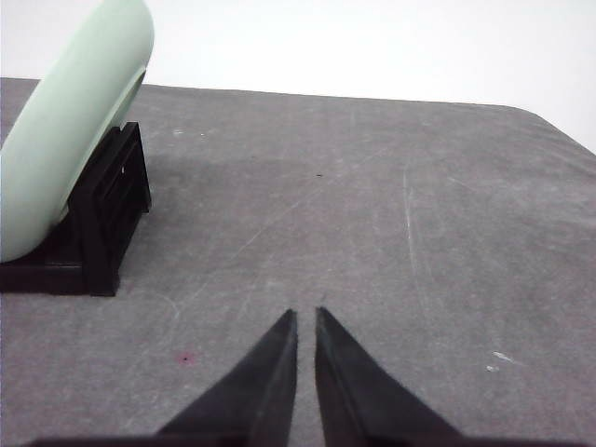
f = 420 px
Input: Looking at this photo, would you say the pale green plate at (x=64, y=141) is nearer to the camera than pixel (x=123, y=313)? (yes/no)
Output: yes
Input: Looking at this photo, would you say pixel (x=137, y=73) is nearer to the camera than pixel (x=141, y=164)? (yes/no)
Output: yes
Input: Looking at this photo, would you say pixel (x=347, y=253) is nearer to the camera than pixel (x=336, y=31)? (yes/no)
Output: yes
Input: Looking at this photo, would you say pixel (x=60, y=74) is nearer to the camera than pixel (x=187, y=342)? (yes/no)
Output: yes
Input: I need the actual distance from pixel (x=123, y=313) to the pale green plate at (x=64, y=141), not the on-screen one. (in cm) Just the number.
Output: 11.8
